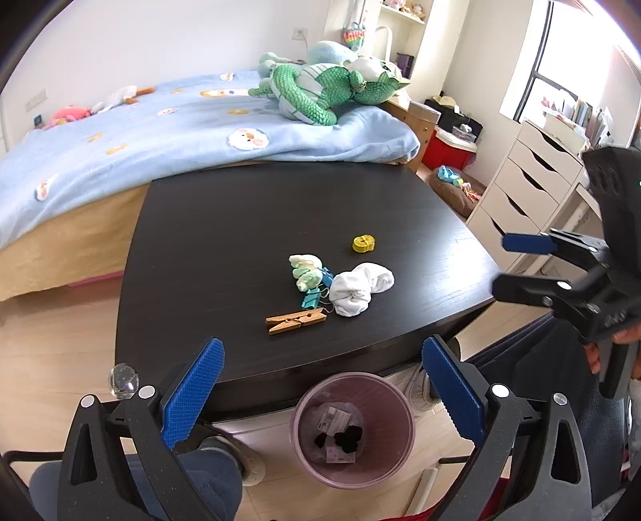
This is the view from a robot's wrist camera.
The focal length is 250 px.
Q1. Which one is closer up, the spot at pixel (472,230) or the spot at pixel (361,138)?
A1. The spot at pixel (361,138)

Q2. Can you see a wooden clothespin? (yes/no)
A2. Yes

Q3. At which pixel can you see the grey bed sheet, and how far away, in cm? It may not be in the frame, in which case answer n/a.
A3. n/a

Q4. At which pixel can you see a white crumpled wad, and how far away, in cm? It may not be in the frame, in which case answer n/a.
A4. (359,289), 25 centimetres

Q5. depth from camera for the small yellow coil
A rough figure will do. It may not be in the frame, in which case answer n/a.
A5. Roughly 33 centimetres

